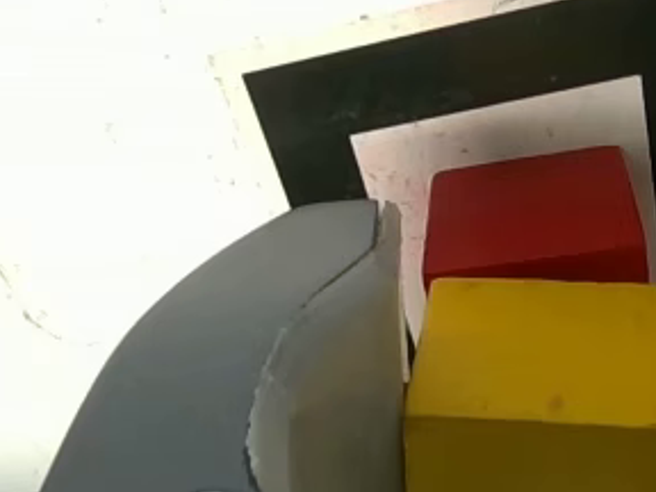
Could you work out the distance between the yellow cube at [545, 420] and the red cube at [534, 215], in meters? 0.058m
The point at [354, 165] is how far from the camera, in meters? 0.196m
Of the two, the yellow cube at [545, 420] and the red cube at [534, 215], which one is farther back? the red cube
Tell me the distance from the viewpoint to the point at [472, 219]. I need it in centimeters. 17.1cm
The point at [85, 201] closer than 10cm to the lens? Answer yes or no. no
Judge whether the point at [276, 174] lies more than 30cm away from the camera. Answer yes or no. no
